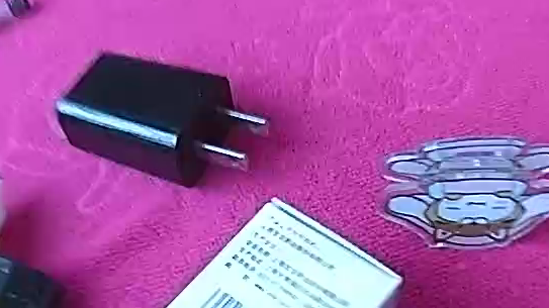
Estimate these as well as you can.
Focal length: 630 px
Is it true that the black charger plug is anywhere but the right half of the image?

yes

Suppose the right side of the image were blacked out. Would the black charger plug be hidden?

no

